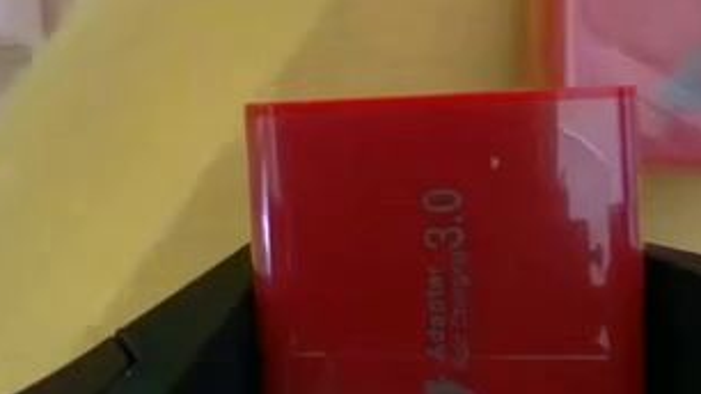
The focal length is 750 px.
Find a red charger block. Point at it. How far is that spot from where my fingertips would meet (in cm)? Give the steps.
Where the fingertips would meet: pixel (452, 275), depth ~ 10.9 cm
Red charger block: pixel (450, 257), depth ~ 8.4 cm
Forward = object depth - fingertip depth = 8.4 - 10.9 = -2.5 cm
Right of the fingertips ~ -0.3 cm
Down from the fingertips ~ -0.6 cm
Straight-line distance = sqrt(forward**2 + right**2 + down**2) = sqrt((-2.5)**2 + (-0.3)**2 + (-0.6)**2) = 2.6 cm
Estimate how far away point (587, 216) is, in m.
0.084
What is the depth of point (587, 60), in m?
0.112
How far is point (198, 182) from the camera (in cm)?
14.1
